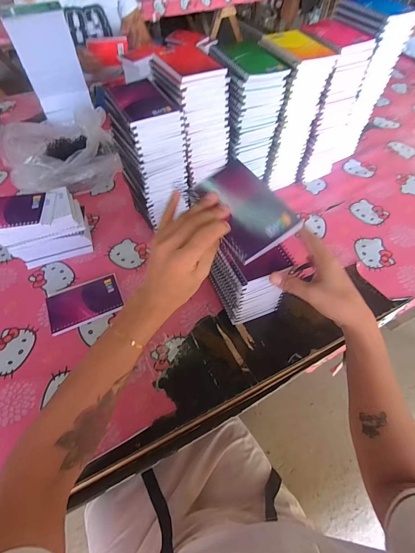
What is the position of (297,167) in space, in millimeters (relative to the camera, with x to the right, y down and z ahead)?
(223, -269, 720)

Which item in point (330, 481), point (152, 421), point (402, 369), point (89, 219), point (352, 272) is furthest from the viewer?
point (402, 369)

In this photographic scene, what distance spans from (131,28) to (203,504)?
4.548ft

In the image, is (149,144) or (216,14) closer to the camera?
(149,144)

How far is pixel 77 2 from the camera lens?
1046 mm

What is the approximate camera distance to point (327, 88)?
569 millimetres

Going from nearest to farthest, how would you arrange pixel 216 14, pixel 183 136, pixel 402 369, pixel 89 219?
pixel 183 136
pixel 89 219
pixel 402 369
pixel 216 14

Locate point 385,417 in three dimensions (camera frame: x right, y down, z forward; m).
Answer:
(0.216, 0.171, 0.353)

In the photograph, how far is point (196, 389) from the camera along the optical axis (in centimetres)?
46.2

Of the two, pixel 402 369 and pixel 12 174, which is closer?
pixel 12 174

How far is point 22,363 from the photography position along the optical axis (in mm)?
488

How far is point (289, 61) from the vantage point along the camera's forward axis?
19.92 inches

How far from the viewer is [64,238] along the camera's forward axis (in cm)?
53.7

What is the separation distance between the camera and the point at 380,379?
0.35 m

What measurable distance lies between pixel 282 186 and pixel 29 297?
0.62 m

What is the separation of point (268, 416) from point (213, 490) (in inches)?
31.26

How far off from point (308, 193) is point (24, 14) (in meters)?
0.78

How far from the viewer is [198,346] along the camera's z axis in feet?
1.65

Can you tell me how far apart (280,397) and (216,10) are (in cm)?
263.7

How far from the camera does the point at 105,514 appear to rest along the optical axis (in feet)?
1.71

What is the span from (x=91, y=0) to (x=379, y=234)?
1296 mm

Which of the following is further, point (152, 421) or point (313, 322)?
point (313, 322)

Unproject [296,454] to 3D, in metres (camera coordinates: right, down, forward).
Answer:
(0.359, 0.718, 1.173)
